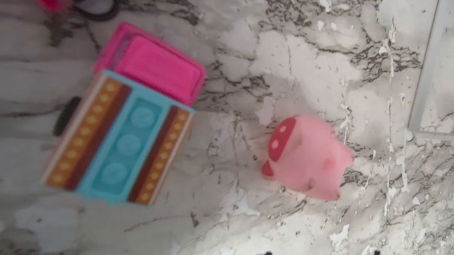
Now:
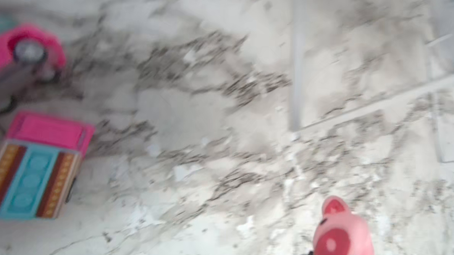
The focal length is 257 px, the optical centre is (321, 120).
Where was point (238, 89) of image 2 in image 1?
[367, 58]
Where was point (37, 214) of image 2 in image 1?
[130, 197]
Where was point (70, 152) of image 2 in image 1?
[184, 110]
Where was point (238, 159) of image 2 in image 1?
[349, 150]
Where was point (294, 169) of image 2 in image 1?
[400, 177]
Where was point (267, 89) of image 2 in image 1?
[397, 67]
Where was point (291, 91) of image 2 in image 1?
[419, 76]
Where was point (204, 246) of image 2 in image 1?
[293, 252]
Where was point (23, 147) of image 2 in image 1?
[127, 89]
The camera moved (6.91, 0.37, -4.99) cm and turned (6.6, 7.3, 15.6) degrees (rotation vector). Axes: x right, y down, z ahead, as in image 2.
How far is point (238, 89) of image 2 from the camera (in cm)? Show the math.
In image 1: (367, 58)
Lens distortion: small
Without the rotation = (367, 58) rotated by (-6.6, -7.3, -15.6) degrees = (320, 83)
Parallax in x = 320 - 238 = 82 px
Pixels from centre = 320 - 321 = -1 px
Depth = (focal length * move right - pixels from centre * move ahead) / parallax = (257 * 6.91 - (-1) * (-4.99)) / 82 = (1775.87 - 4.99) / 82 = 1770.88 / 82 = 21.6 cm
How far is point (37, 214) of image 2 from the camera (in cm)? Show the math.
In image 1: (130, 197)
Lens distortion: small, but non-square pixels can throw off triangulation
Depth by eye: about 10.9 cm
